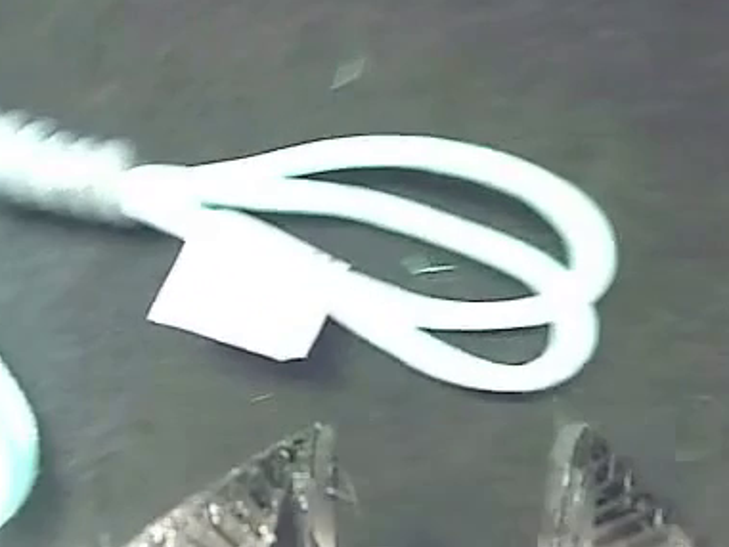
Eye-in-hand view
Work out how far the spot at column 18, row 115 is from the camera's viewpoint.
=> 18cm
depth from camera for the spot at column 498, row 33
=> 18cm
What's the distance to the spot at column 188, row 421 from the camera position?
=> 18cm
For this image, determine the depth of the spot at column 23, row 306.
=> 18cm
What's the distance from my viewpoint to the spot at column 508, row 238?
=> 18cm
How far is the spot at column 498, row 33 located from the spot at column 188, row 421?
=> 10cm
